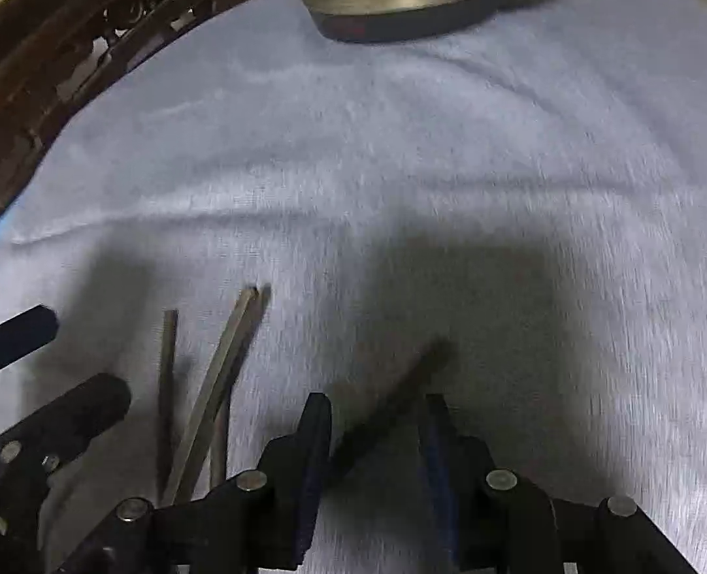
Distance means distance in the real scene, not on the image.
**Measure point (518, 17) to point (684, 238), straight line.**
20.2 cm

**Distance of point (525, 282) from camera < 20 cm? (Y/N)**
Y

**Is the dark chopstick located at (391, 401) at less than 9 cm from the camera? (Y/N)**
N

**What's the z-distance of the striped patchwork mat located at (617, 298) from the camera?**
can't see any striped patchwork mat

